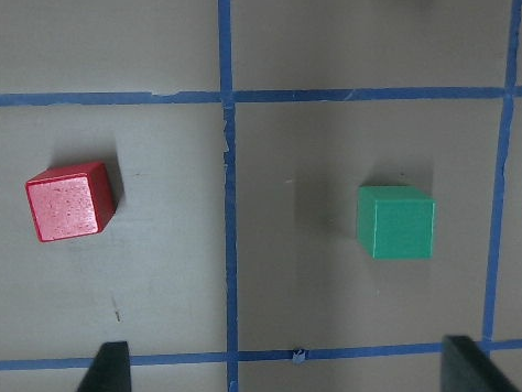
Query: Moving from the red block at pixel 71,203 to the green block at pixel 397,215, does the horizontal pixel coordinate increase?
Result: Yes.
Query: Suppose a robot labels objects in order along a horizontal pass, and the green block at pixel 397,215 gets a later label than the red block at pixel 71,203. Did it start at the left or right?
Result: Left.
